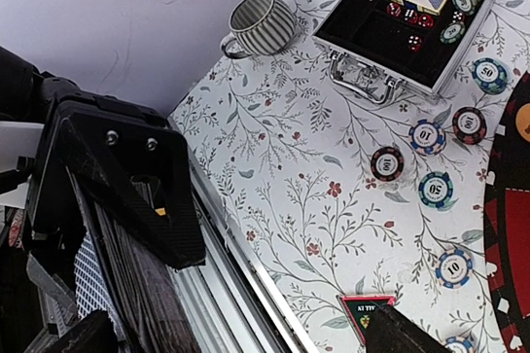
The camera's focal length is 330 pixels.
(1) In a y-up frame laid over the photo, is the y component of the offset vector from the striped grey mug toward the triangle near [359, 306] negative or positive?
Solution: Negative
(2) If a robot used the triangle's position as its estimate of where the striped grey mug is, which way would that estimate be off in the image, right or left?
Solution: Right
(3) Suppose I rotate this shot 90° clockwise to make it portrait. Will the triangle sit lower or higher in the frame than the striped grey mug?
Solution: Lower
